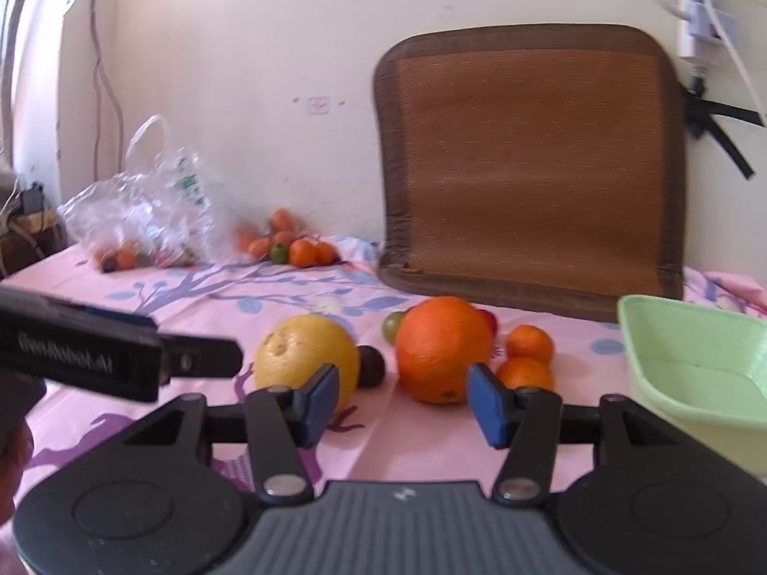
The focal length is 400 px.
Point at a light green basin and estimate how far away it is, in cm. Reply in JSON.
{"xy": [730, 379], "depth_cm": 24.2}
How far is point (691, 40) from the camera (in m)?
0.290
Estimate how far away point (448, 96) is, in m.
0.436
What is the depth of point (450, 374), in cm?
21.7
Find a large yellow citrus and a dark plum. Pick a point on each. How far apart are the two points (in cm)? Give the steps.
Large yellow citrus: pixel (307, 357), depth ≈ 20.0 cm
Dark plum: pixel (371, 365), depth ≈ 25.3 cm
Gap across the image ≈ 3.3 cm
Depth gap = 25.3 − 20.0 = 5.3 cm
Straight-line distance = √(gap across the image² + depth gap²) = √(3.3² + 5.3²) = 6.2 cm
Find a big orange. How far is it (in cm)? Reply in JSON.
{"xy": [444, 349], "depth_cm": 21.9}
